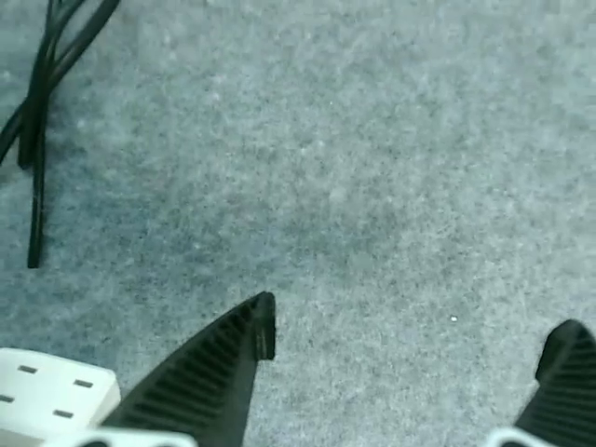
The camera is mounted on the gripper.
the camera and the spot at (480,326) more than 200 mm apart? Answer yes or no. no
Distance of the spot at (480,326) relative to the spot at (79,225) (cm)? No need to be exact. 17
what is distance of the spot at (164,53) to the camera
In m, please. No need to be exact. 0.17
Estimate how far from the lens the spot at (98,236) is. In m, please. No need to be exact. 0.17
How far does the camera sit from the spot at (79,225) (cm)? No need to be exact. 17
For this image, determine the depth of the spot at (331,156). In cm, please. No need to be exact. 17
